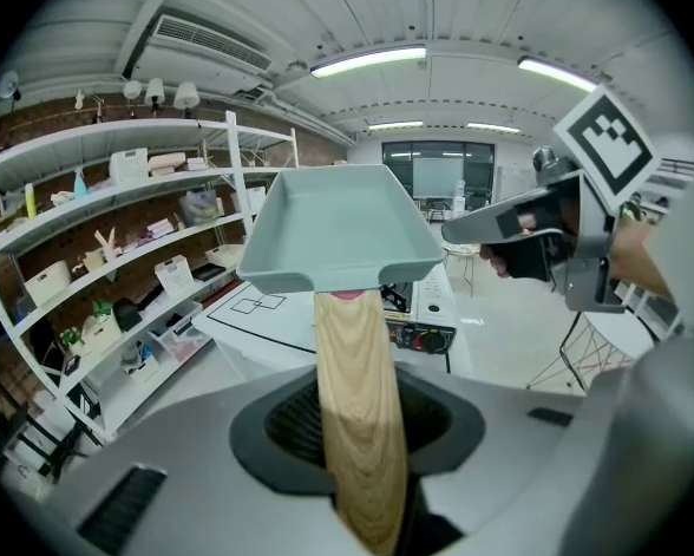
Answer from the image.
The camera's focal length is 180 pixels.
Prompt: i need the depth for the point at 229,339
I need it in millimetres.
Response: 420

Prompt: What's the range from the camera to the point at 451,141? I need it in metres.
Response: 4.105

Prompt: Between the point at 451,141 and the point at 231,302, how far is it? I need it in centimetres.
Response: 656.0

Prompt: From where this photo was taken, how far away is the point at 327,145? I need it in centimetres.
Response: 404.5

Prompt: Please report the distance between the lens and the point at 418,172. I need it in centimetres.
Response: 487.9

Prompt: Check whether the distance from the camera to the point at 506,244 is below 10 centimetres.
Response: Nope.

